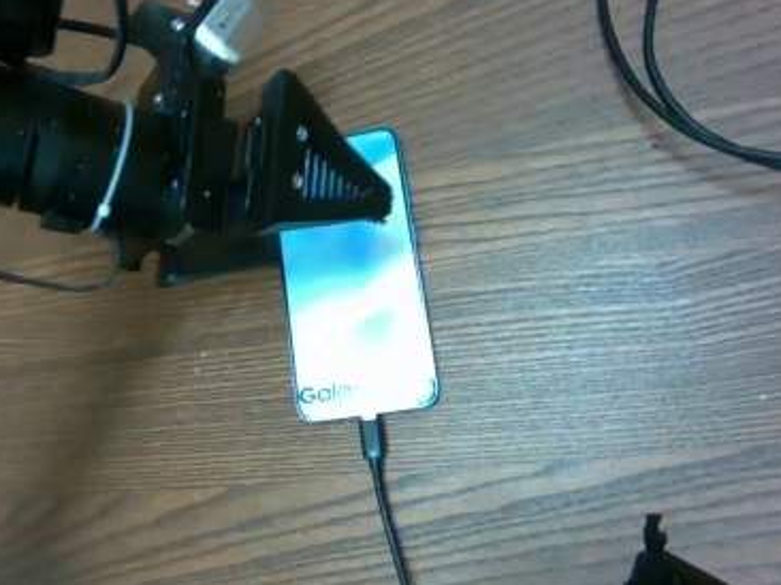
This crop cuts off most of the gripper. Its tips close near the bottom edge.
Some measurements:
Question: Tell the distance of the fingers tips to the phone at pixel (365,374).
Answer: around 11.2 inches

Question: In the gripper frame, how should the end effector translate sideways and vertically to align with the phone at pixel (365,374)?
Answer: 1.5 inches right, then 4.2 inches down

